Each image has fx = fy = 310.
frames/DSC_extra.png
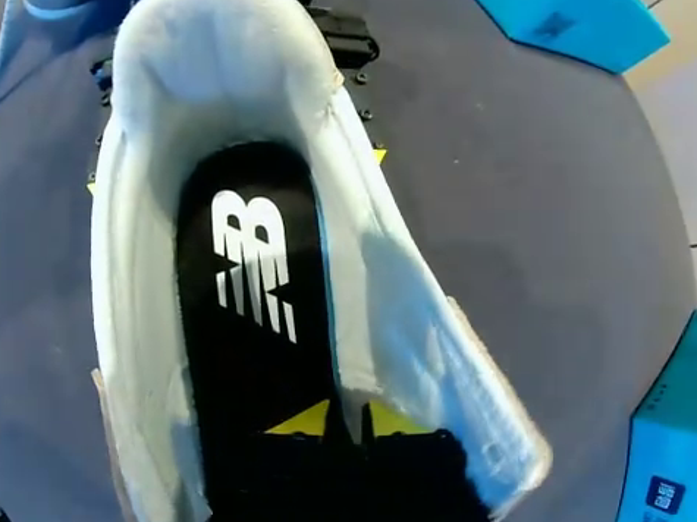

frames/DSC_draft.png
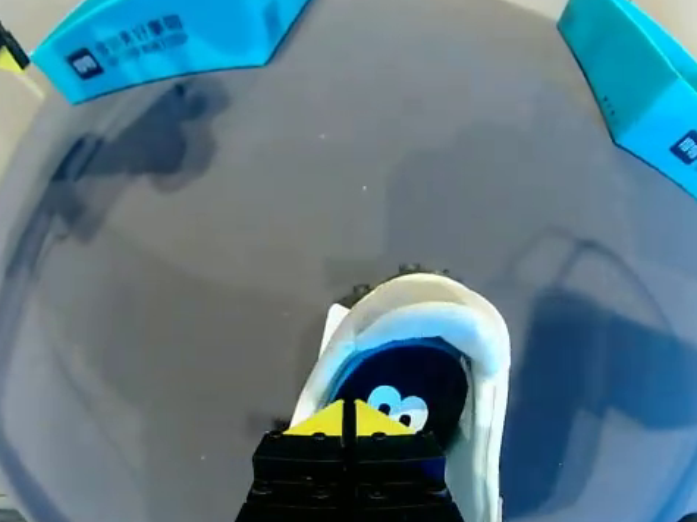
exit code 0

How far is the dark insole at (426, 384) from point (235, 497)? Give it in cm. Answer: 17.1
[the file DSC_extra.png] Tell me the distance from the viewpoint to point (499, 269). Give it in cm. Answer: 17.4
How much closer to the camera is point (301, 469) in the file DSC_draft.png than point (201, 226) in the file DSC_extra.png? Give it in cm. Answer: 4.5
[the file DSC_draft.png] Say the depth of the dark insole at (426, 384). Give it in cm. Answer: 10.8
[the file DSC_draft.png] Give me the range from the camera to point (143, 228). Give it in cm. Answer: 22.3
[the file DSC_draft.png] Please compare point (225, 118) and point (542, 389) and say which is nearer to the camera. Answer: point (542, 389)
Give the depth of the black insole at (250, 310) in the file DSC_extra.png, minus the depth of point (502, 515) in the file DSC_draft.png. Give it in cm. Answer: -4.1
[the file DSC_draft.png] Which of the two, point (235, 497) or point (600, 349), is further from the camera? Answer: point (600, 349)
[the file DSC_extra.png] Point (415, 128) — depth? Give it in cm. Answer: 17.7
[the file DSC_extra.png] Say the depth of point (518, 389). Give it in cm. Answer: 16.6
